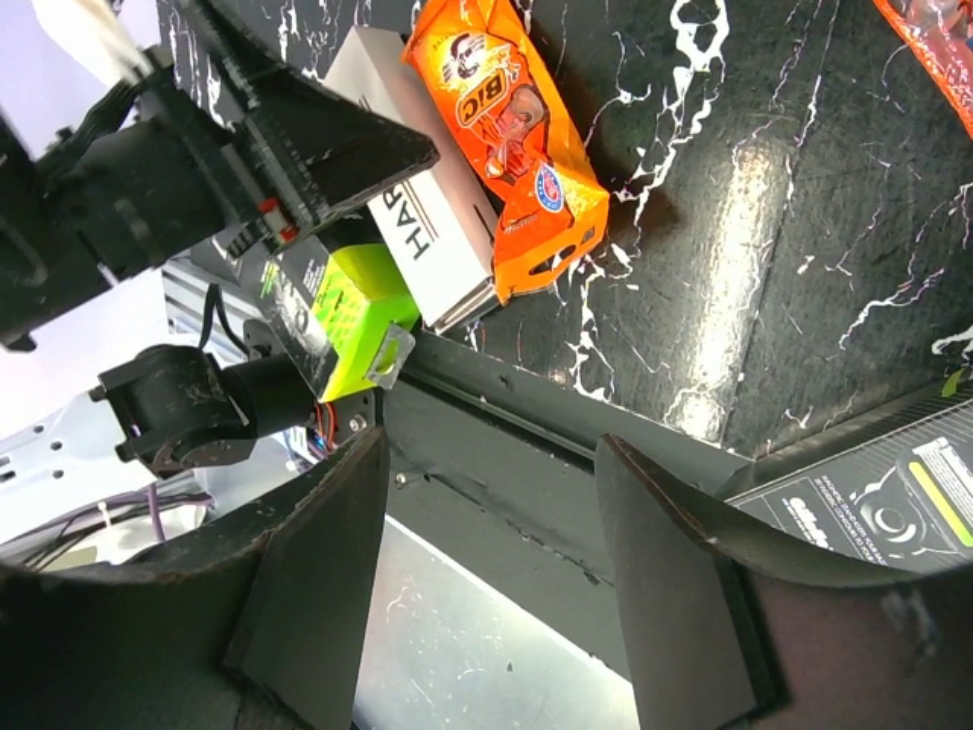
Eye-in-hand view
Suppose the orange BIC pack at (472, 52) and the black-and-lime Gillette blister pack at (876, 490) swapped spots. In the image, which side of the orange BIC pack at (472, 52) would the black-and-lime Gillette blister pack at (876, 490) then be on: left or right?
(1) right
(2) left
2
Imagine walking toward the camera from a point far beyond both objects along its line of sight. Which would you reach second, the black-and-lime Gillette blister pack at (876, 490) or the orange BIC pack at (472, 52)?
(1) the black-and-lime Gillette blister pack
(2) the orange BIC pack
1
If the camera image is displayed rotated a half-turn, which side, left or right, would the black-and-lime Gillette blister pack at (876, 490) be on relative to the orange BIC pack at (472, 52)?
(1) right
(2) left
2
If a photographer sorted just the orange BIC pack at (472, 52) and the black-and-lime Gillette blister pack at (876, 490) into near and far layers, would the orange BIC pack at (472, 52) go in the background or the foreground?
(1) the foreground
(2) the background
2
